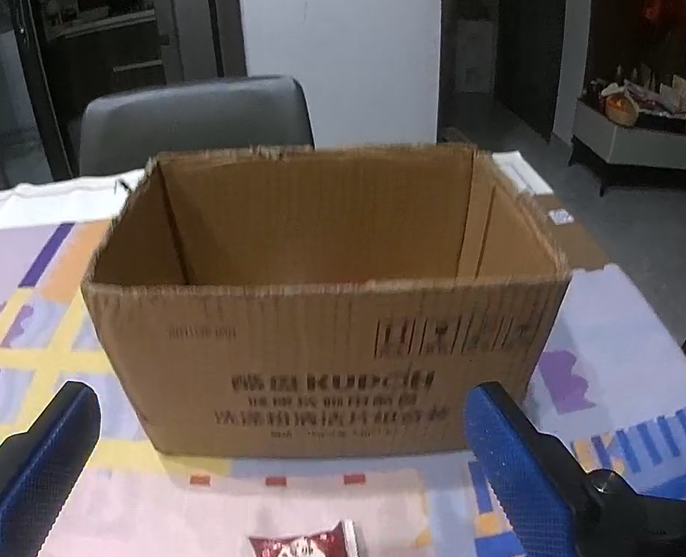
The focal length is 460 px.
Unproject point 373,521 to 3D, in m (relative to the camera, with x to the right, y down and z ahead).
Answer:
(0.022, 0.148, 0.253)

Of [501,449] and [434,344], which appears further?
[434,344]

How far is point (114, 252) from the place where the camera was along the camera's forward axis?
22.5 centimetres

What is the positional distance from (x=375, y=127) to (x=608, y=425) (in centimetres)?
125.9

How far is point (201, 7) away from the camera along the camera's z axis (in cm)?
118.9

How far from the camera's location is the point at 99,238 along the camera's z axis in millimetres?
492

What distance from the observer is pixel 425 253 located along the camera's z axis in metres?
0.356

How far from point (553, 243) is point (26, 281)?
501 mm

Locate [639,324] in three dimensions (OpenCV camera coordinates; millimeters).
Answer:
(287, 47, 376)

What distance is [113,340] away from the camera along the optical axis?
20.3 cm

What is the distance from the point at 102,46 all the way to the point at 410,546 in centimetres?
353.8

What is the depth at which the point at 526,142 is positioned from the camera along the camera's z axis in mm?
2597

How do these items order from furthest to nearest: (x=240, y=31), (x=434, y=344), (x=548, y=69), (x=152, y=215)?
(x=548, y=69), (x=240, y=31), (x=152, y=215), (x=434, y=344)

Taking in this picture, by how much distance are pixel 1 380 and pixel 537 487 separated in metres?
0.413

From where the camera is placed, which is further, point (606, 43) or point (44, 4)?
point (44, 4)

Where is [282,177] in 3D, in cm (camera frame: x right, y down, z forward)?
(-4.1, -6.9, 31.0)

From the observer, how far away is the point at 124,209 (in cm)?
24.1

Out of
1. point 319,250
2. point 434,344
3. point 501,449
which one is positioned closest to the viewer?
point 501,449

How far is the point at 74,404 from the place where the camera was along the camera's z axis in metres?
0.088

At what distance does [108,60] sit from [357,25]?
8.202ft

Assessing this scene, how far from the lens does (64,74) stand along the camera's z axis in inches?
107.75

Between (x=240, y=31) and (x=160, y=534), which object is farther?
(x=240, y=31)

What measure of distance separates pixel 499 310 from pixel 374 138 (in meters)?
1.313
